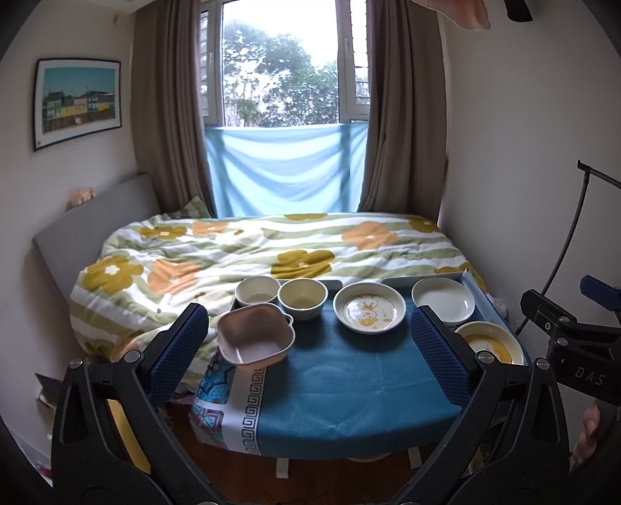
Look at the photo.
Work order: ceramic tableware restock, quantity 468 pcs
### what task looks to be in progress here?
Handling or arranging dishes

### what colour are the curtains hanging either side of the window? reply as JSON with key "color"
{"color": "brown"}

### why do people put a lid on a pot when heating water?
It traps heat and steam so the water boils faster.

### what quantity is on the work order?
468 pcs

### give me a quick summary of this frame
A bedroom seen from a gripper camera, with several bowls and plates on a covered table in front of a bed and a window.

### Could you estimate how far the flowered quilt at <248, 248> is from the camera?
About 1250 millimetres.

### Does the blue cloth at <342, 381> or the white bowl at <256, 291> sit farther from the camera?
The white bowl.

